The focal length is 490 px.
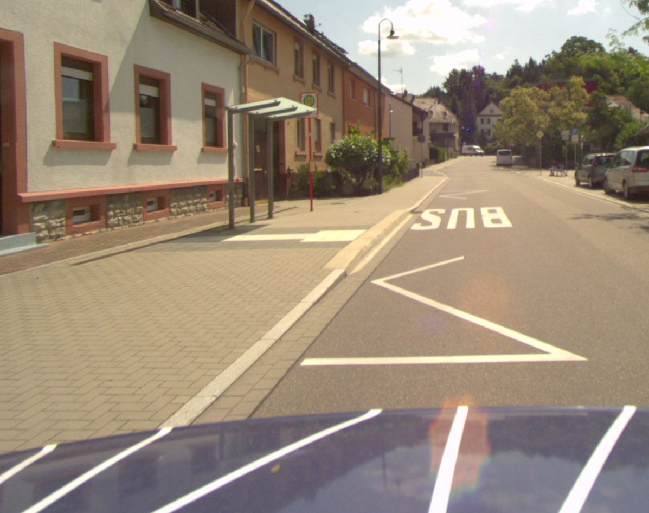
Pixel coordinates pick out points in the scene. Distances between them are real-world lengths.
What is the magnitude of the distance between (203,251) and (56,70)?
4.30m

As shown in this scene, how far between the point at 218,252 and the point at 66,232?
3.11 meters

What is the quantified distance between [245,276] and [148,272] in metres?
1.60

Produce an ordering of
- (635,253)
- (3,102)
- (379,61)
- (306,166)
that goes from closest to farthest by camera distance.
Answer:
(635,253) → (3,102) → (379,61) → (306,166)

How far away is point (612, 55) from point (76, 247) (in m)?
13.1

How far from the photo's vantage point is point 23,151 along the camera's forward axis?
31.8 feet

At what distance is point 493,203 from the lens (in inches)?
647

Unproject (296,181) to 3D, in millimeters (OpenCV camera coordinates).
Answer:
(-935, -2968, 20553)

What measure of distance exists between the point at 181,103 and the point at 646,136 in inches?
1391

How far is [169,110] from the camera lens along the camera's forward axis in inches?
536

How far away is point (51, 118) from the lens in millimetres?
10079

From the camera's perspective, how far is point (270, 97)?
18.1 meters

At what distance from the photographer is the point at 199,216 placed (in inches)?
574

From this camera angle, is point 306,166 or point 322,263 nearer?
point 322,263

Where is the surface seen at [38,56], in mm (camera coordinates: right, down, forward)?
(-4731, -3513, 9700)

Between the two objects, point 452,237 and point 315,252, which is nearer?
point 315,252

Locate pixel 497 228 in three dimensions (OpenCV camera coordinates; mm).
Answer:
(4062, -580, 11142)

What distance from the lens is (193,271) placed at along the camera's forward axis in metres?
7.93

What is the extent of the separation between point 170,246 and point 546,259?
22.6 feet

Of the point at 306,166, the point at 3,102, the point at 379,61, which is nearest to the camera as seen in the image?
the point at 3,102

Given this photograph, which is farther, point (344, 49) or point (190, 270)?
point (344, 49)

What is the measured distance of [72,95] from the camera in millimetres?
11207

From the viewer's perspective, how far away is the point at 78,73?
421 inches
